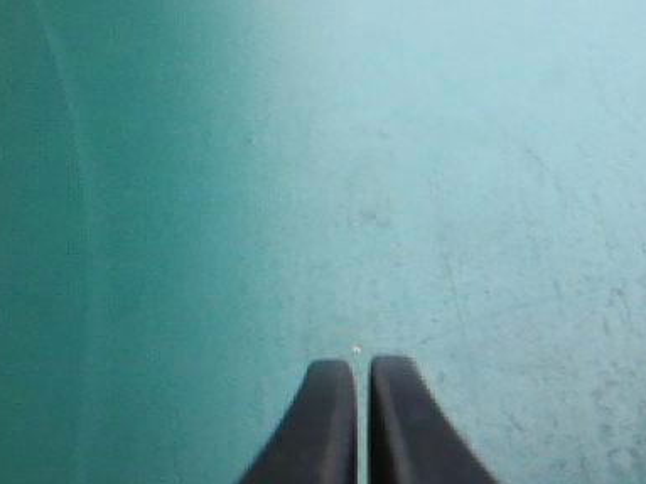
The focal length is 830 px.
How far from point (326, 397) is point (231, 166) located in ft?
1.022

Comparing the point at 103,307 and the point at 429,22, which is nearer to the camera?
the point at 103,307

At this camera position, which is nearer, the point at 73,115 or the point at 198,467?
the point at 198,467

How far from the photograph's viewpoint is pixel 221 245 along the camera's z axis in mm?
382

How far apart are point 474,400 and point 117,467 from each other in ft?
0.469

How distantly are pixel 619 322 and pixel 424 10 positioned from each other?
0.687 ft

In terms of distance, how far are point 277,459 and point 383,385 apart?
0.070 ft

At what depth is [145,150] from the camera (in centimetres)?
41.0

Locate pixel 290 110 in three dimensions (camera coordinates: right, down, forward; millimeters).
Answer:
(-16, -68, 426)

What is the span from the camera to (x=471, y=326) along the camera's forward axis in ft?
1.192

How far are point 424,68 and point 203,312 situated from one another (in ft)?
0.598

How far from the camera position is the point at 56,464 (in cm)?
32.7

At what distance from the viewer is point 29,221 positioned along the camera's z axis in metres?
0.385

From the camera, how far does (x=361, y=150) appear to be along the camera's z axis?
41.3cm

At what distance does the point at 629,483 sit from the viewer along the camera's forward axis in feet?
1.080

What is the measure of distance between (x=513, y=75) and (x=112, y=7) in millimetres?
224

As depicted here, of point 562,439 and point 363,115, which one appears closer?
point 562,439

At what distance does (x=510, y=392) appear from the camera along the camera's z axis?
348mm

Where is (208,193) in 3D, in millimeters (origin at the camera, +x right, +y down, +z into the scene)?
(-54, -23, 397)

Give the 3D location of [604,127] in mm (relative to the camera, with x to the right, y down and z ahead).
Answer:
(146, -59, 425)

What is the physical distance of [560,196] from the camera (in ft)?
1.316
